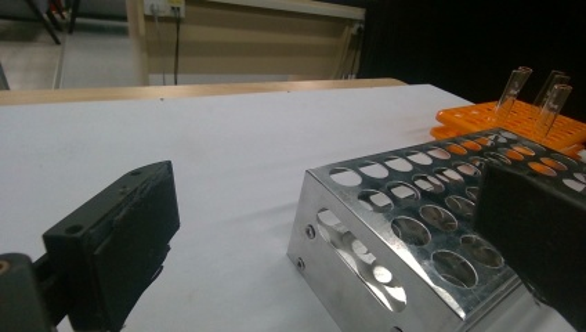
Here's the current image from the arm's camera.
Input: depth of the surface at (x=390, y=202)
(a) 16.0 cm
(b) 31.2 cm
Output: a
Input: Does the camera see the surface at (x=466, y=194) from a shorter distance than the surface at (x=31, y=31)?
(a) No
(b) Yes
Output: b
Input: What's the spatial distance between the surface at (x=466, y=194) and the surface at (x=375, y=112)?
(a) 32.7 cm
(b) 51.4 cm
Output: a
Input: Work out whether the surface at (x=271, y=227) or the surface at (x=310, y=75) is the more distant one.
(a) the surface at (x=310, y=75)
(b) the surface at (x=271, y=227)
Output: a
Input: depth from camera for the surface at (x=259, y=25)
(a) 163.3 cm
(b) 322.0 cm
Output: a
